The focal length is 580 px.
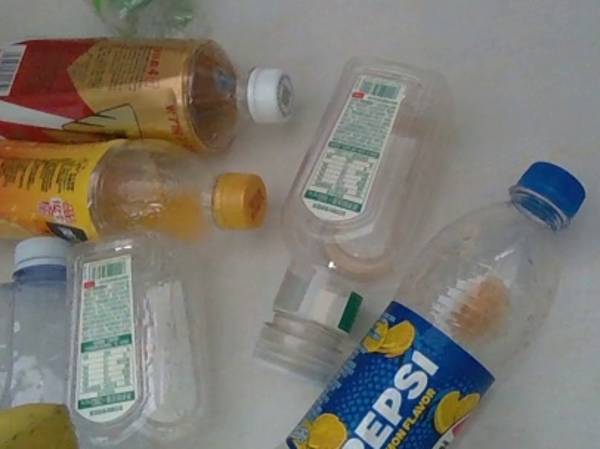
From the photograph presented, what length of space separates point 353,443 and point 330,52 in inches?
9.63

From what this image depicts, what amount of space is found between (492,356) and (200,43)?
230 millimetres

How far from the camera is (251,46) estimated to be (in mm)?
393

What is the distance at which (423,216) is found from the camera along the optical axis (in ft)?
1.017

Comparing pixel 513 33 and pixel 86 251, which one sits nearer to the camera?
pixel 86 251

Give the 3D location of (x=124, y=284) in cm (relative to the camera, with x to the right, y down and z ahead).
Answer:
(-8.3, 2.9, 28.7)

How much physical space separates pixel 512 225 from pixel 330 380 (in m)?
0.108

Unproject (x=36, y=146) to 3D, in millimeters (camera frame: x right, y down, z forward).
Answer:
(-150, -44, 346)

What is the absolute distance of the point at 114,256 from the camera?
11.61 inches

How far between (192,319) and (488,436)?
15.7 cm

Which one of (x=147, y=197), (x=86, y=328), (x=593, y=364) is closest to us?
(x=593, y=364)

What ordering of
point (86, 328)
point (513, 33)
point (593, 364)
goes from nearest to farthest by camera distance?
1. point (593, 364)
2. point (86, 328)
3. point (513, 33)

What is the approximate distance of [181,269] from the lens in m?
0.308

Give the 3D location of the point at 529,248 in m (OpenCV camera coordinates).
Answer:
(0.099, 0.011, 0.242)

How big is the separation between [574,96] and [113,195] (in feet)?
0.833

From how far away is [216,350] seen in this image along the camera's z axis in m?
0.322

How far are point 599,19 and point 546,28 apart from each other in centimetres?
3.0

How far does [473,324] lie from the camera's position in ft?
0.751

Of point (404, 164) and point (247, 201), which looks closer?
point (404, 164)

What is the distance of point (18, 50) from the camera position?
1.188ft

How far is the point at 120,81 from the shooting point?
0.330m

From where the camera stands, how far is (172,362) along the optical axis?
0.908ft
